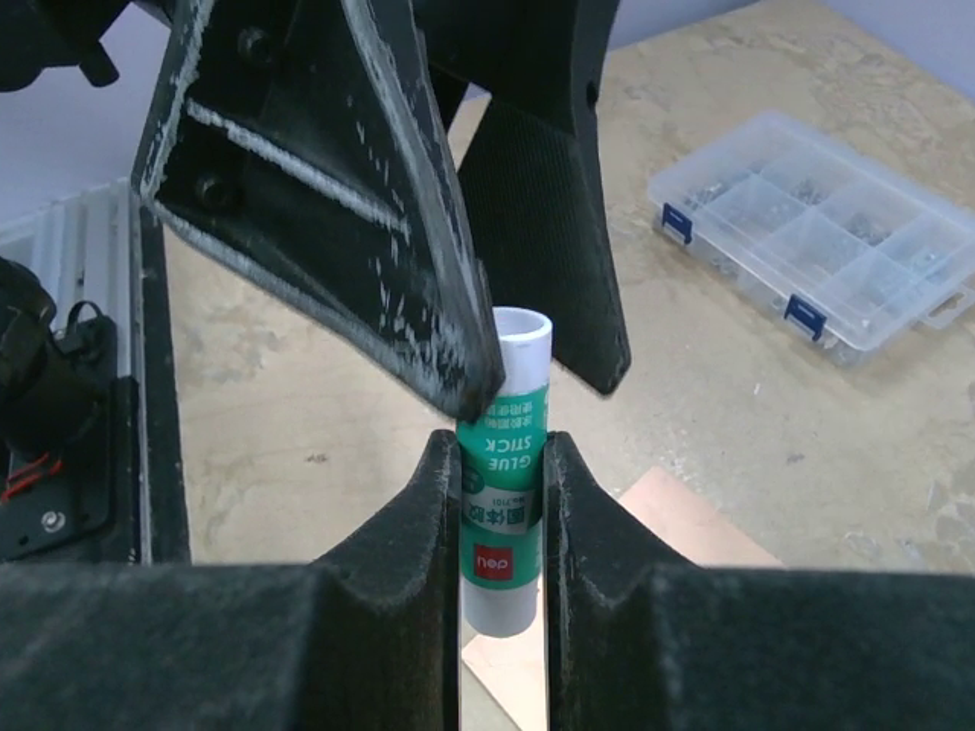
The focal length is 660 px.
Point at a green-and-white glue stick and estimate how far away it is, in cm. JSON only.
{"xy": [505, 459], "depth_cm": 12.7}
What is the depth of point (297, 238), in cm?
13.2
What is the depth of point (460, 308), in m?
0.113
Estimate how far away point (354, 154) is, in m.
0.122
